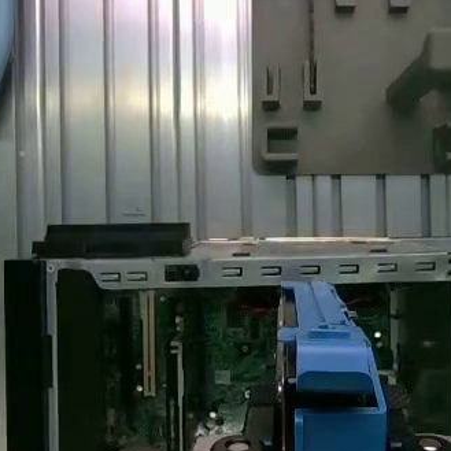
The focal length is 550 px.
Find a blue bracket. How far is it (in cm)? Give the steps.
Position in the image: (339, 392)
Endpoints: (296, 406), (382, 398)
Apparent span = √((382 − 296)² + (406 − 398)²) = 86 px
Physical span ≈ 2.0 cm
Distance = focal length × physical span ÷ apparent span = 550 × 2.0 ÷ 86 = 12.8 cm
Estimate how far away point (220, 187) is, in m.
0.484
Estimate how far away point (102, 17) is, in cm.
48.4
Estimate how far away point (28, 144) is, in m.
0.482
